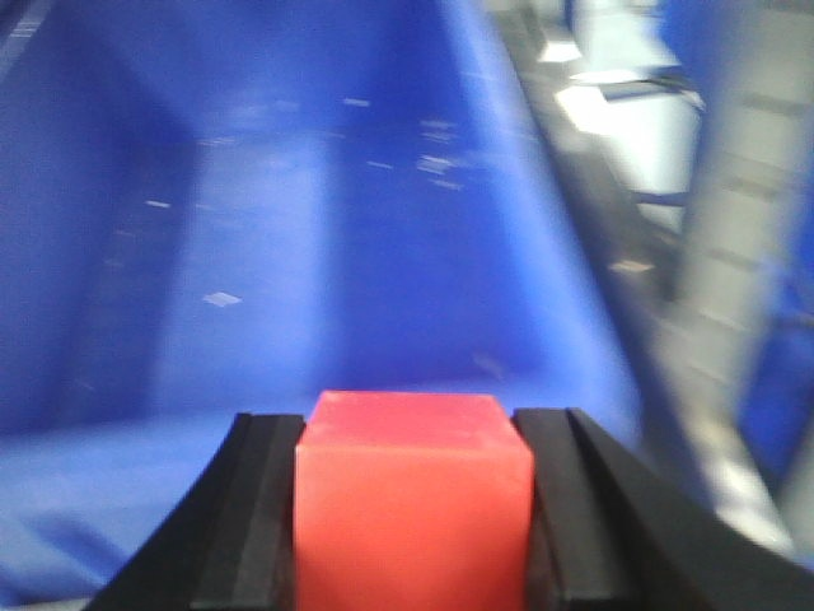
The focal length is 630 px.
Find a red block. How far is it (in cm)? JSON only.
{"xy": [408, 514], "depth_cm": 8.9}
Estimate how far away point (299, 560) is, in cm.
9.0
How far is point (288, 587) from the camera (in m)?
0.083
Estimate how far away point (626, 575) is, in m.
0.075
